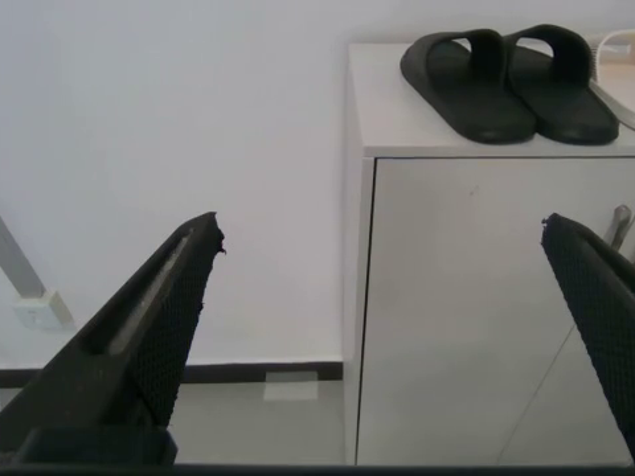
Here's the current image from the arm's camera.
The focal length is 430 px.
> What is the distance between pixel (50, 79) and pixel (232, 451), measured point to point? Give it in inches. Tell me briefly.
roughly 23.2 in
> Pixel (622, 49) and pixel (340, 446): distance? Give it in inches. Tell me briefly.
approx 26.2 in
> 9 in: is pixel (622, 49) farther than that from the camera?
Yes.
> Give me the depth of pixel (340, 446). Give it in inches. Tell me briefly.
28.1 in, roughly.
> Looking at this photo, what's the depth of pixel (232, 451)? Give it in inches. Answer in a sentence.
Its depth is about 28.1 in.
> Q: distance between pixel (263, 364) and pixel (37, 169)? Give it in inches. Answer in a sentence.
That's roughly 17.6 in.
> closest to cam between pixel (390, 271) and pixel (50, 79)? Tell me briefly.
Pixel (390, 271), it seems.
